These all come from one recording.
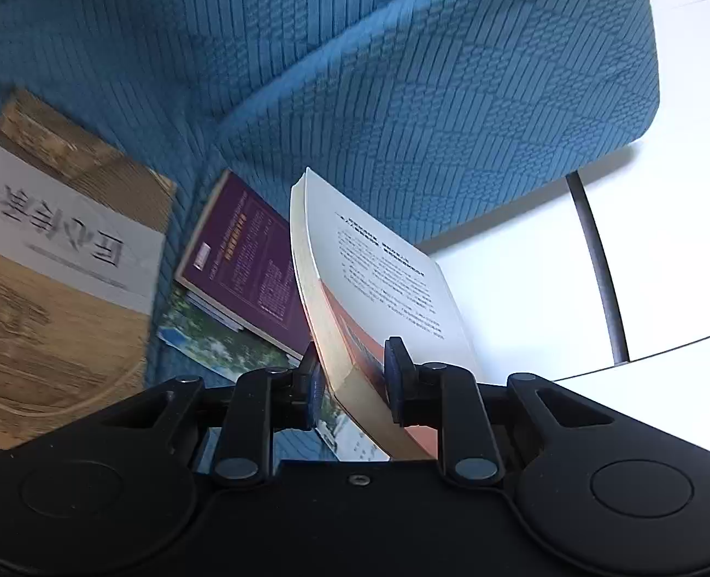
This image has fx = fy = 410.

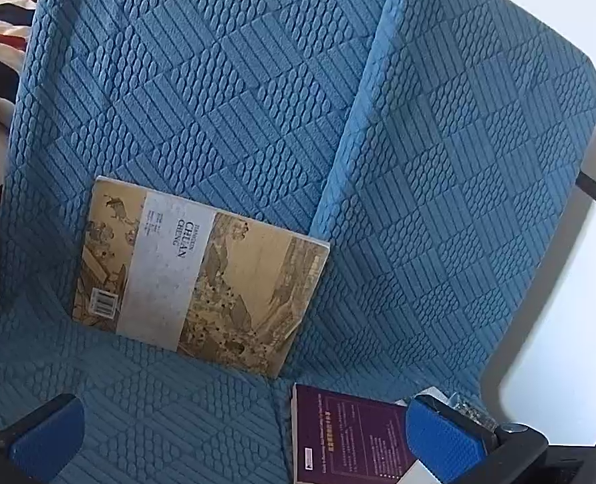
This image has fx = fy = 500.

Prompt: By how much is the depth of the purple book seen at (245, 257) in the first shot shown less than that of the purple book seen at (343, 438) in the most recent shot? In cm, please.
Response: 11.6 centimetres

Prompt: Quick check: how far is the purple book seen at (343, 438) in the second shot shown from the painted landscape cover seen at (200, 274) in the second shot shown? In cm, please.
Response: 25.5 centimetres

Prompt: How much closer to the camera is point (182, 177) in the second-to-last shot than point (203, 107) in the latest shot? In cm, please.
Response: 17.0 centimetres

